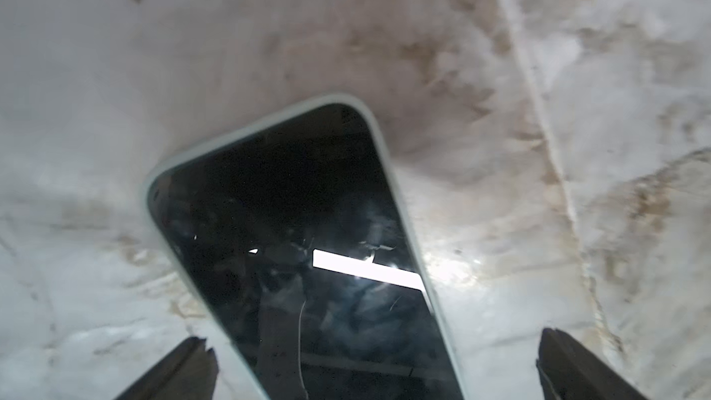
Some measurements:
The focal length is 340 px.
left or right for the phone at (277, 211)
Left.
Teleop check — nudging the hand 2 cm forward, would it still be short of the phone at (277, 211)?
Yes.
